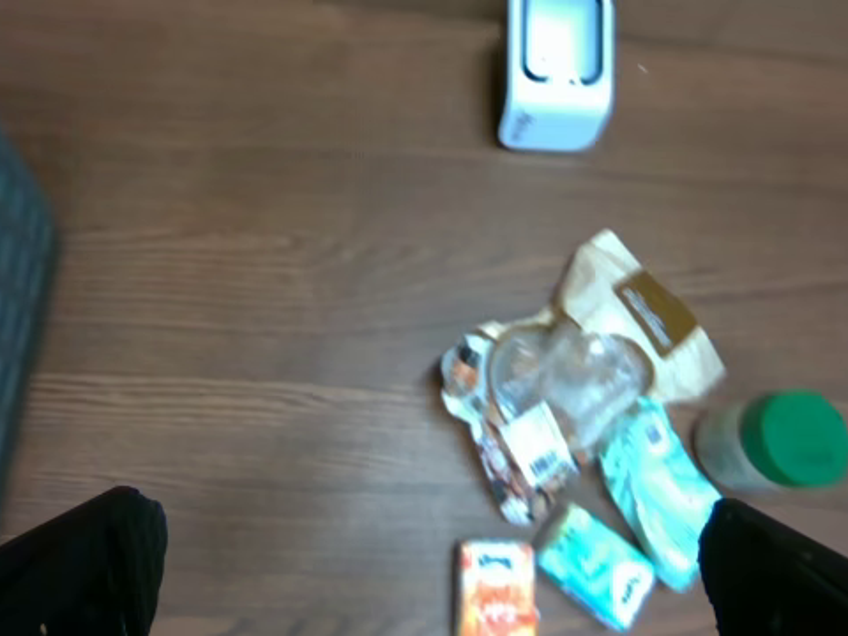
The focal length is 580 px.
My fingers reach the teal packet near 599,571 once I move 120 mm to the right, 259 mm down and 208 mm forward.
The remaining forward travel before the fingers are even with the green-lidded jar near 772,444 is 234 mm.
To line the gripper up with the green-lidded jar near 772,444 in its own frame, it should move 230 mm to the right and 170 mm down.
